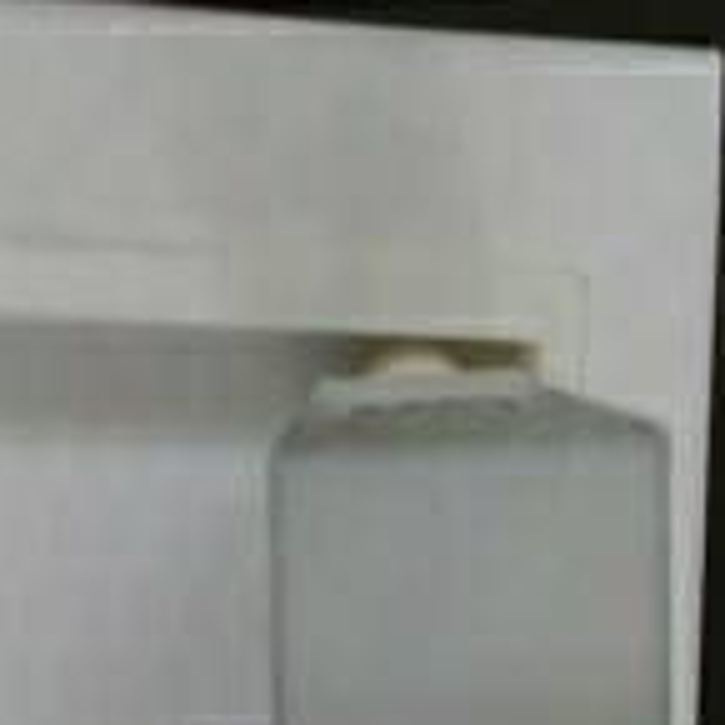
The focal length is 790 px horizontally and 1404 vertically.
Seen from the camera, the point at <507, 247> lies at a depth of 12.5 cm.
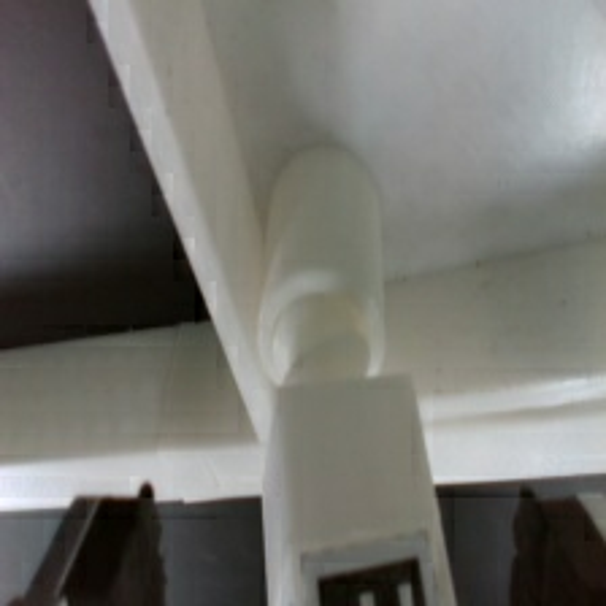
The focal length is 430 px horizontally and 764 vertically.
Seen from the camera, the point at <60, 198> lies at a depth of 12.9 cm.
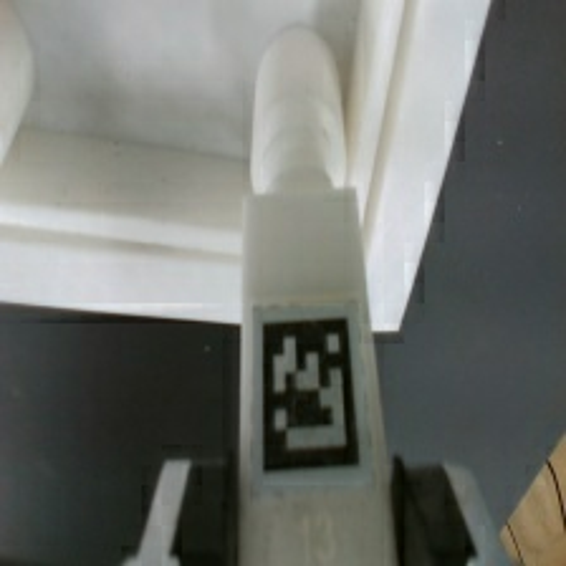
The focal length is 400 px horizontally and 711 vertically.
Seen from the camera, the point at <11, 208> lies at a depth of 14.5 cm.
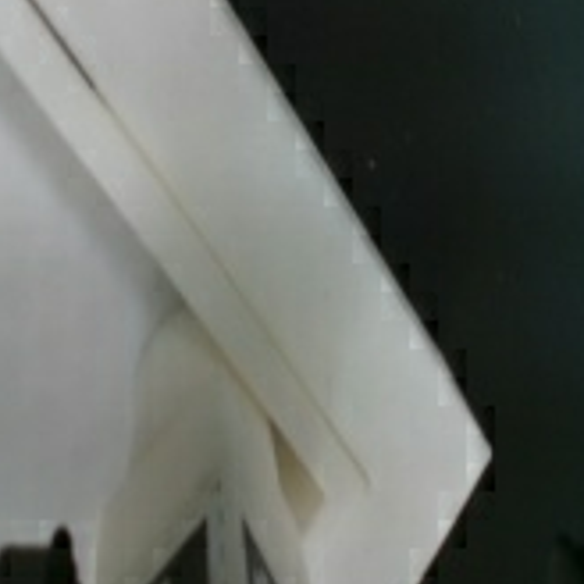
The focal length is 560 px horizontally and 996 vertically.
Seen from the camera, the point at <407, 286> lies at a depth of 14.8 cm.
